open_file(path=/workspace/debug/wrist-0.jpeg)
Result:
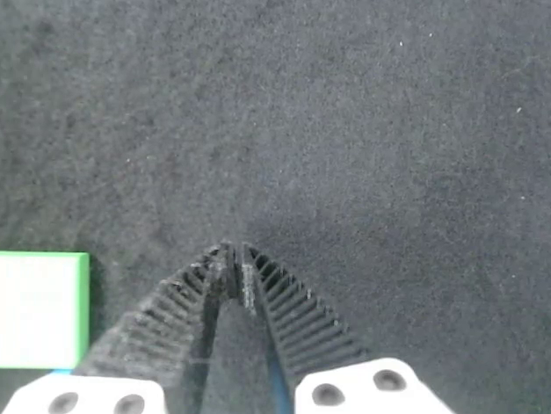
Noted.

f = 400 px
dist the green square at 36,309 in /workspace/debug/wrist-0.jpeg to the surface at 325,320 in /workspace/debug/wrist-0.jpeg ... 0.088 m.
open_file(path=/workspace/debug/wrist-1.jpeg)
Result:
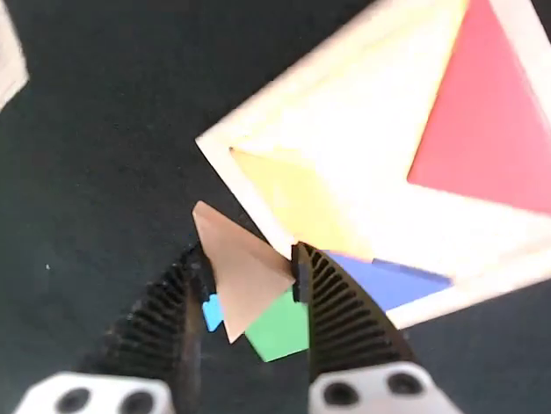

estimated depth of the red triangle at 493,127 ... 0.153 m.
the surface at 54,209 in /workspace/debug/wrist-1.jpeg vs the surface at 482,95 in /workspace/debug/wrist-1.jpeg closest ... The surface at 482,95 in /workspace/debug/wrist-1.jpeg.
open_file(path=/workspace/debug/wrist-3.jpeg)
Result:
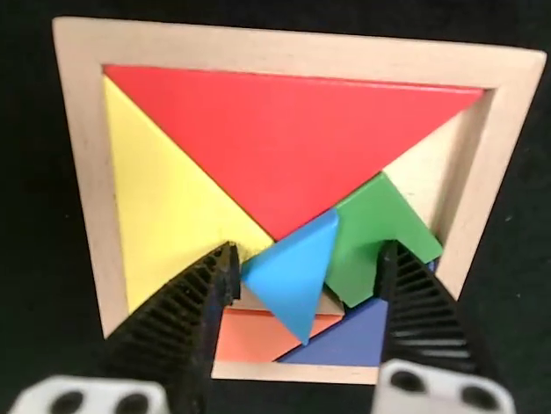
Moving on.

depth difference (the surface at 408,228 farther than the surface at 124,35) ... 0.026 m.
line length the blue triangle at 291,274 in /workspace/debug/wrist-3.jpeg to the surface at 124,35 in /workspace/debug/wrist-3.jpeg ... 0.078 m.
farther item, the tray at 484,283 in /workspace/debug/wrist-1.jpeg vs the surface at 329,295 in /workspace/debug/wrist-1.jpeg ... The tray at 484,283 in /workspace/debug/wrist-1.jpeg.
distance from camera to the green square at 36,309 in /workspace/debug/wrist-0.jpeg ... 0.120 m.
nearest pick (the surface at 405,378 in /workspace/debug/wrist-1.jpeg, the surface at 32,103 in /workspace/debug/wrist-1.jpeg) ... The surface at 405,378 in /workspace/debug/wrist-1.jpeg.
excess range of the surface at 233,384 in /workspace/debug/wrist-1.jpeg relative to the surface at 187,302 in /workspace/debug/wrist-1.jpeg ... 0.142 m.
